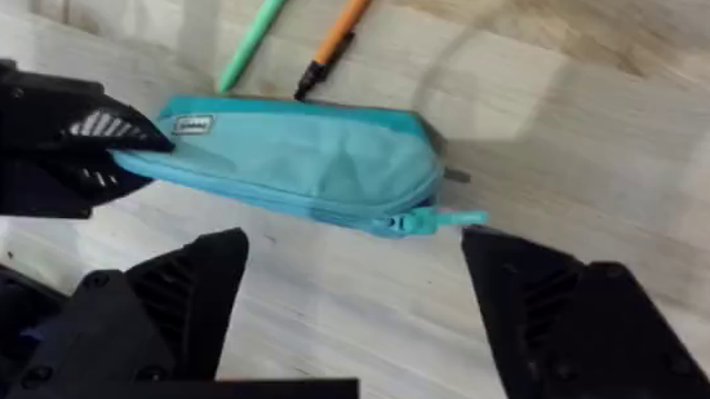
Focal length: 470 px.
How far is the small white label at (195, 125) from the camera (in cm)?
36.8
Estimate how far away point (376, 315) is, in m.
0.409
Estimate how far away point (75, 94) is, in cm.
28.4
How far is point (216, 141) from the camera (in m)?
0.330
